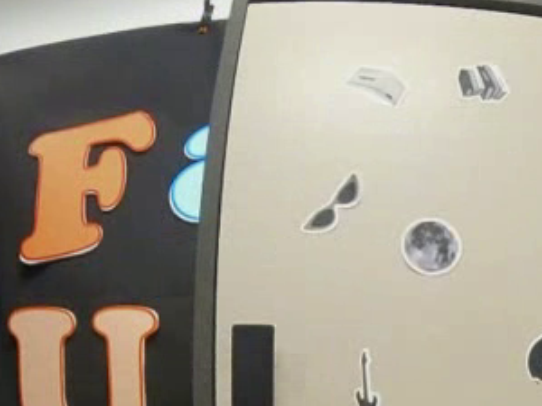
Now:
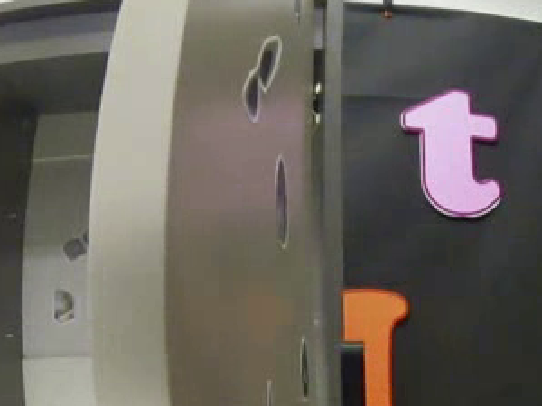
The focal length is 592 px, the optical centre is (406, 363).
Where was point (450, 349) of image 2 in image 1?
out of view
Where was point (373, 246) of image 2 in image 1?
out of view
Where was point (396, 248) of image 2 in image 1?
out of view
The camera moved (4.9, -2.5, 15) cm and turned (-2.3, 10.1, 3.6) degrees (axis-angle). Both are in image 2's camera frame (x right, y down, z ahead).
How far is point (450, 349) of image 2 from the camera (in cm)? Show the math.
Same point in image 1: out of view, so can't triangulate
Depth ≈ 108.1 cm
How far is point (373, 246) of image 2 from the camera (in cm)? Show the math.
Same point in image 1: out of view, so can't triangulate
Depth ≈ 106.2 cm
